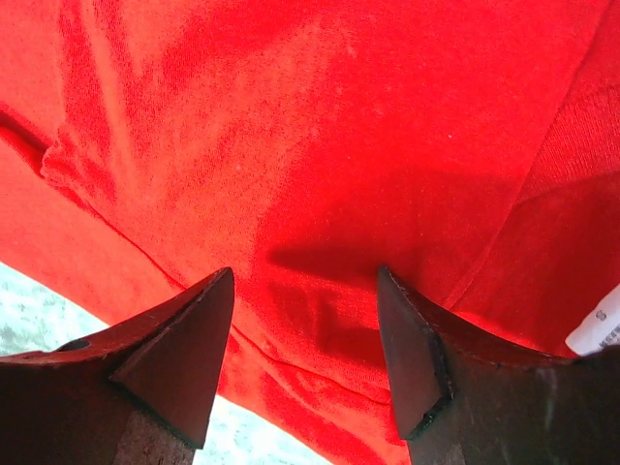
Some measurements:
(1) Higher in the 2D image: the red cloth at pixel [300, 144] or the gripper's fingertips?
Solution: The red cloth at pixel [300, 144].
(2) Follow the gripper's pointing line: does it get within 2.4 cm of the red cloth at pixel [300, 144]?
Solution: No.
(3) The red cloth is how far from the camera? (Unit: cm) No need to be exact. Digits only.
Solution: 13
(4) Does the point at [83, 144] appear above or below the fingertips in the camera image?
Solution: Above.
